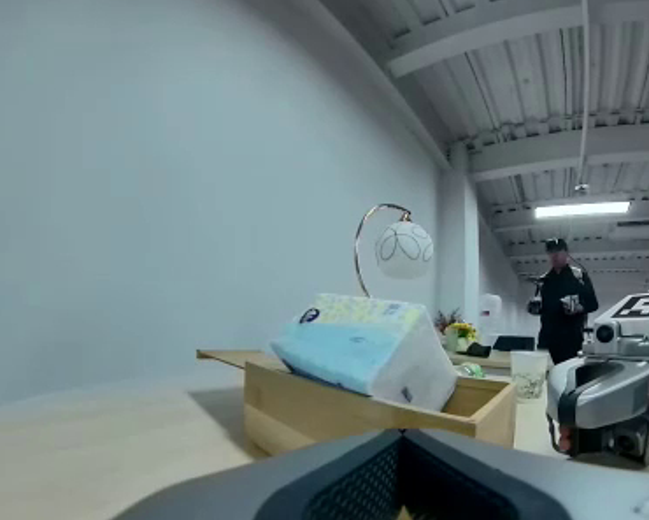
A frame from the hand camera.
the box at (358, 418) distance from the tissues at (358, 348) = 4.9 centimetres
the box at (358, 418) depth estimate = 14.3 centimetres
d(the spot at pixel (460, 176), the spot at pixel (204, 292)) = 260.8 centimetres
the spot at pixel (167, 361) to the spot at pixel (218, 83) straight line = 111.8 centimetres
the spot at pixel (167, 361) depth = 86.1 centimetres
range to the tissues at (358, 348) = 17.8 centimetres
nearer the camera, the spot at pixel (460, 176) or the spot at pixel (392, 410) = the spot at pixel (392, 410)
